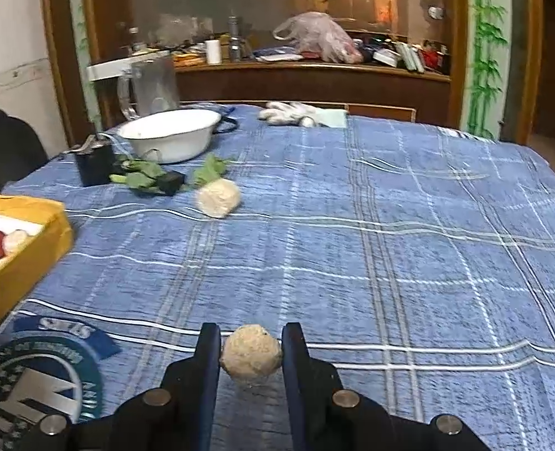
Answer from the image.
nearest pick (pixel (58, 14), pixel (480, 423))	Pixel (480, 423)
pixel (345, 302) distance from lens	9 inches
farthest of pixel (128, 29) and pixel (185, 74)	Pixel (128, 29)
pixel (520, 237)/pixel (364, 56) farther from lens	Pixel (364, 56)
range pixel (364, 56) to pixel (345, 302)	35 inches
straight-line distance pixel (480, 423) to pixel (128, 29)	60 inches
